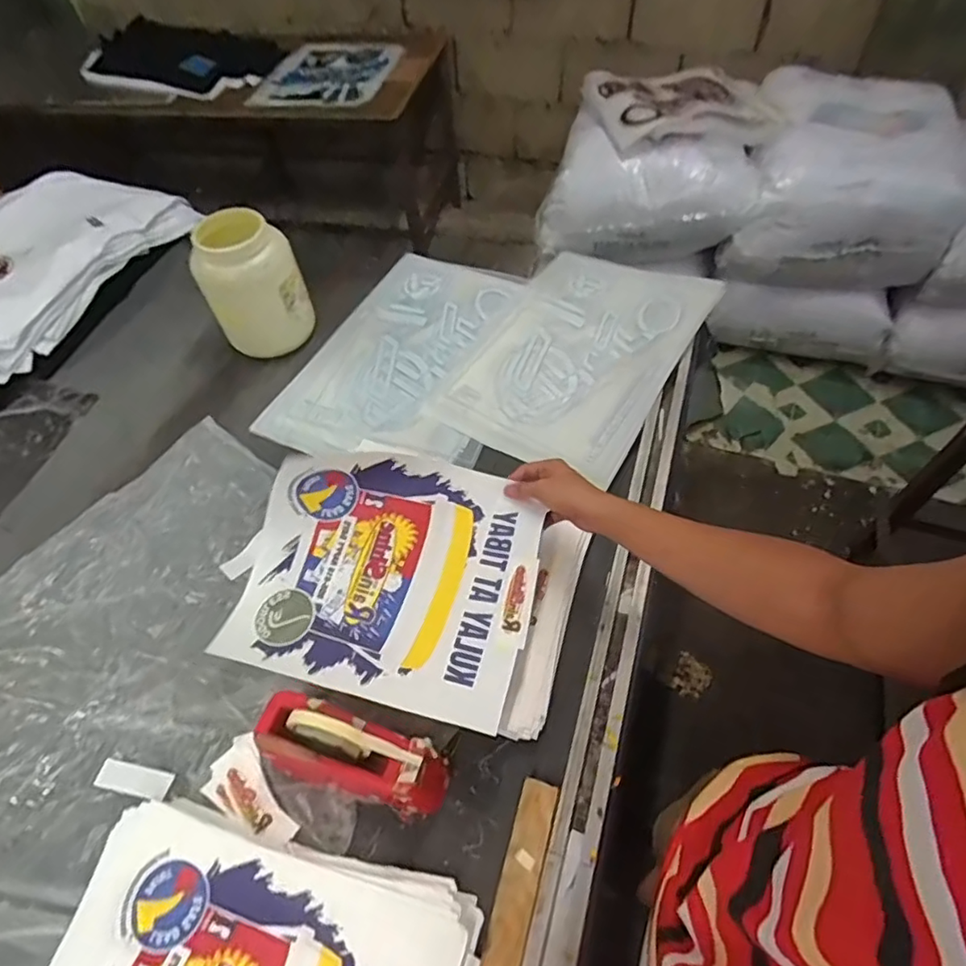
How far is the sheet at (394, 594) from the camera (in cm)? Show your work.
Opposite edges: (226, 564), (522, 648)
Physical size ≈ 37.5 cm
Apparent size = √((522 − 226)² + (648 − 564)²) = 308 px
Focal length ≈ 600 px
Distance = focal length × physical size ÷ apparent size = 600 × 37.5 ÷ 308 = 73.1 cm
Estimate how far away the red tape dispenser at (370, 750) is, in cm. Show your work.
Opposite edges: (258, 720), (445, 794)
Physical size ≈ 22.0 cm
Apparent size = √((445 − 258)² + (794 − 720)²) = 201 px
Distance = focal length × physical size ÷ apparent size = 600 × 22.0 ÷ 201 = 65.7 cm
